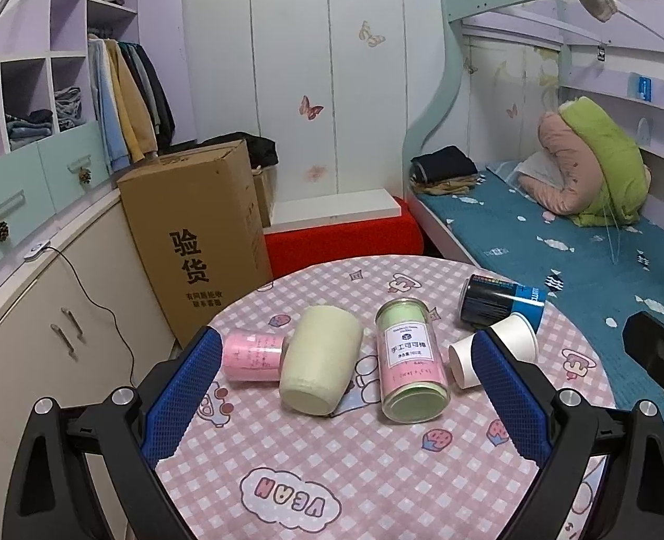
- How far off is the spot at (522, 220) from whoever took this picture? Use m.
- 1.25m.
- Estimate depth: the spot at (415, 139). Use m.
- 1.66m.
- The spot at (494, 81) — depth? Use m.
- 1.49m.
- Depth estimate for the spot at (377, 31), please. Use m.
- 1.33m.
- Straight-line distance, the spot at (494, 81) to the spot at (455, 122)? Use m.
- 0.38m.
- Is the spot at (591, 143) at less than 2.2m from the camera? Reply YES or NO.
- YES.
